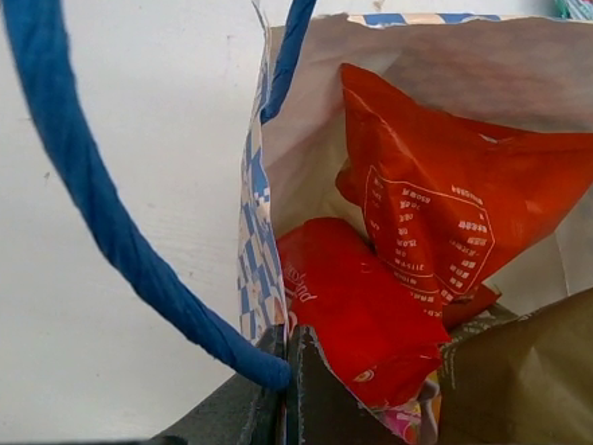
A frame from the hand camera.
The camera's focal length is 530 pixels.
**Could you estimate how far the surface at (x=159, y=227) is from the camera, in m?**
About 0.400 m

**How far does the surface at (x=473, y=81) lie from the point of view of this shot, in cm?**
About 23.0 cm

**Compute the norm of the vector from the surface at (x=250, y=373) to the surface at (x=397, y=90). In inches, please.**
About 6.2 in

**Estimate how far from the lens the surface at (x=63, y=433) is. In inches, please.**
About 13.9 in

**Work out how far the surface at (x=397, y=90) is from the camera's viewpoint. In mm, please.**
About 217 mm

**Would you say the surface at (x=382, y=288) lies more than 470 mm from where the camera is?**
No

